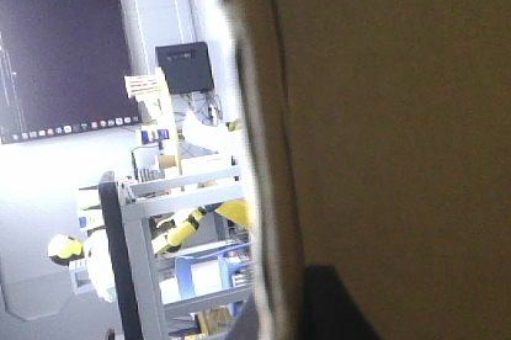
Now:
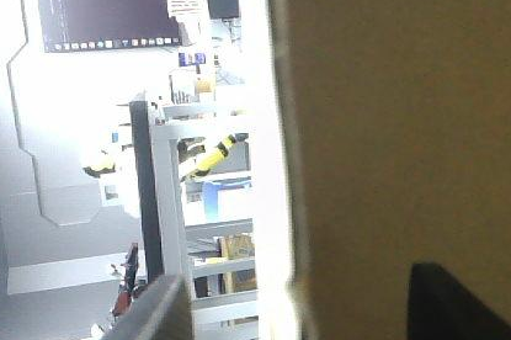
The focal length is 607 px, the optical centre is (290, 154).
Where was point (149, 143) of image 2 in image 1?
[121, 223]
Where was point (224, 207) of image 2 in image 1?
[199, 281]
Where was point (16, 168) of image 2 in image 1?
out of view
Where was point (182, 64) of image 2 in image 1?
[146, 142]
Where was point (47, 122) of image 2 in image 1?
[9, 214]
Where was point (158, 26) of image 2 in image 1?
[117, 107]
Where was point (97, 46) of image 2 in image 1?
[56, 132]
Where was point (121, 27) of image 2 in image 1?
[79, 112]
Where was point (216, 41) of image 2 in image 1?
[177, 115]
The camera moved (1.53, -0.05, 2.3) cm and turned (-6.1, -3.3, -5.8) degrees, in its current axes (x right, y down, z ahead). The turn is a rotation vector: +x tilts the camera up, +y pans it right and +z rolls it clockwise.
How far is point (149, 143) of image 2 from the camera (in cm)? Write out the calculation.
Same point in image 1: (121, 223)
Lens distortion: small
Corrected for the turn = (121, 223) rotated by (6.1, 3.3, 5.8) degrees = (156, 142)
Shift in x = 156 − 149 = 7 px, too small to triangulate
Estimated depth ≈ 172.8 cm
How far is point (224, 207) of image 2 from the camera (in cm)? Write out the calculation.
Same point in image 1: (199, 281)
Lens distortion: small
Corrected for the turn = (199, 281) rotated by (6.1, 3.3, 5.8) degrees = (227, 206)
Shift in x = 227 − 224 = 3 px, too small to triangulate
Estimated depth ≈ 390.5 cm
